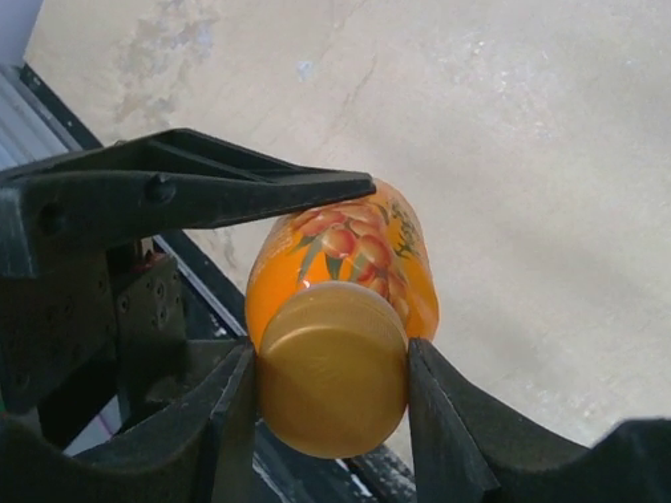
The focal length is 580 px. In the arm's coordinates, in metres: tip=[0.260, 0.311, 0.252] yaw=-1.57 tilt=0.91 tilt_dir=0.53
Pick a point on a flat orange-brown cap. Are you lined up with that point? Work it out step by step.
Flat orange-brown cap: pixel (332, 370)
Where the gripper would land if it went straight down: (333, 358)
Error right in the picture ≈ 0.006 m
Error up in the picture ≈ 0.000 m
Picture right, in the arm's axes = (cos(yaw), sin(yaw)) = (cos(-1.57), sin(-1.57)) = (0.001, -1.000)
Picture up, in the arm's axes = (-sin(yaw), cos(yaw)) = (1.000, 0.001)
Move = error right × picture right + error up × picture up = 0.006 × (0.001, -1.000) + 0.000 × (1.000, 0.001) = (0.000, -0.006) m
New position = tip + move = (0.260, 0.311) + (0.000, -0.006) = (0.260, 0.305) m
Distance to move = √(0.000² + (-0.006)²) = 0.006 m
Lined up (within 0.02 m)? 0.006 < 0.02, so yes
